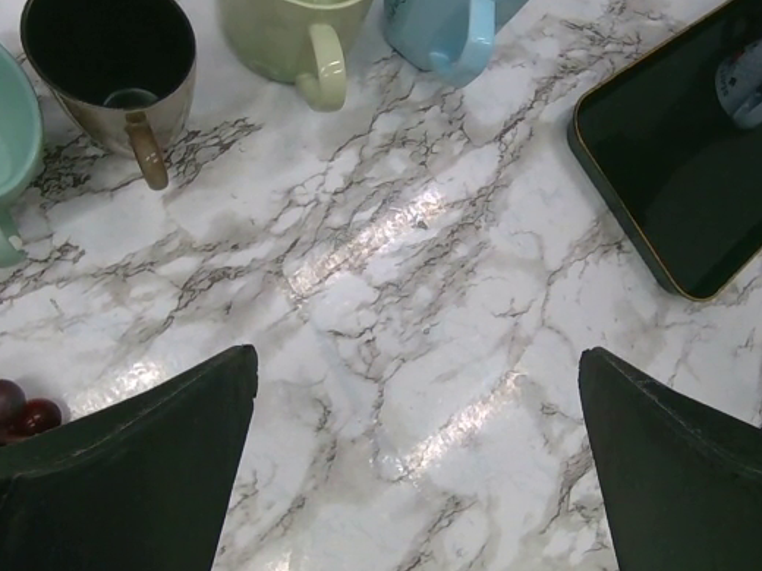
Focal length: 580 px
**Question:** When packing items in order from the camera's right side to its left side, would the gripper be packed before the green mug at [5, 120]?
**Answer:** yes

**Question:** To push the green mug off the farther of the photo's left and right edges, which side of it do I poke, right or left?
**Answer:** left

